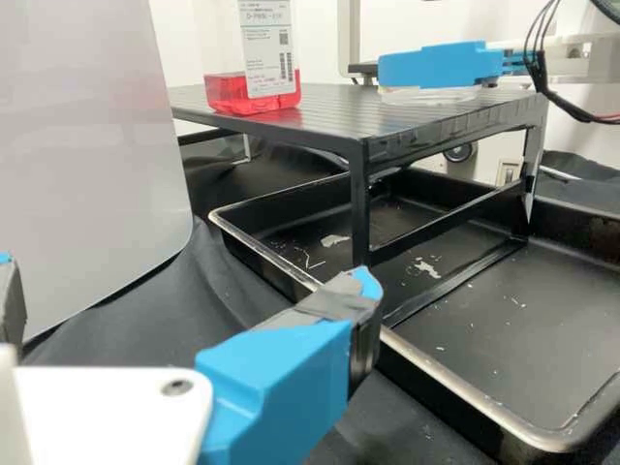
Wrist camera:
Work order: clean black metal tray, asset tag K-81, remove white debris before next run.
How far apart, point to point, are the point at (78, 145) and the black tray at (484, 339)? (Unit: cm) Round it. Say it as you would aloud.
thirty-five centimetres

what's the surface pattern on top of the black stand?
parallel grooves or slats

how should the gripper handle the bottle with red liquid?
keep it upright, grip gently

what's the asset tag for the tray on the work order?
K-81

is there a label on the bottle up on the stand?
yes, a white one

